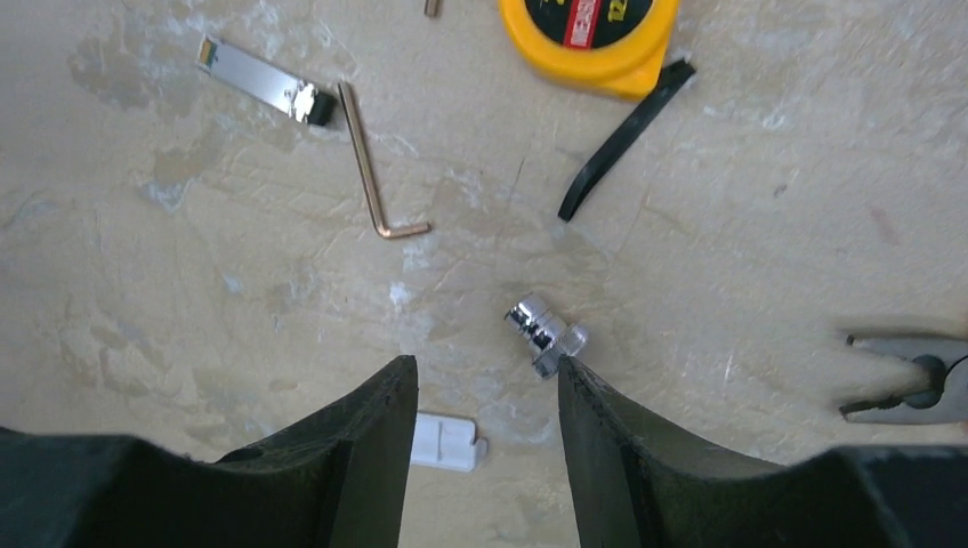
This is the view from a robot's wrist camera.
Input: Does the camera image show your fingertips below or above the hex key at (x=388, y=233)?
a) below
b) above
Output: a) below
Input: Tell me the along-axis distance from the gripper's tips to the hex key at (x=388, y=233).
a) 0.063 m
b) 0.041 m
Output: a) 0.063 m
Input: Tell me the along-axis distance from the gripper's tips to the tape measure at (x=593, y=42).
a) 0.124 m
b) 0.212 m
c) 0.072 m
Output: c) 0.072 m
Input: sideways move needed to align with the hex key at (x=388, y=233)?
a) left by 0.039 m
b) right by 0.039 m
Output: a) left by 0.039 m
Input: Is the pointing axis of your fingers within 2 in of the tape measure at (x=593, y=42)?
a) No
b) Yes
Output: a) No
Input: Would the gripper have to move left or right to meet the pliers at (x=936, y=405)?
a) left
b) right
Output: b) right
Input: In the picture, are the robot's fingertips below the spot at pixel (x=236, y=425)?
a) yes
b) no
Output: b) no
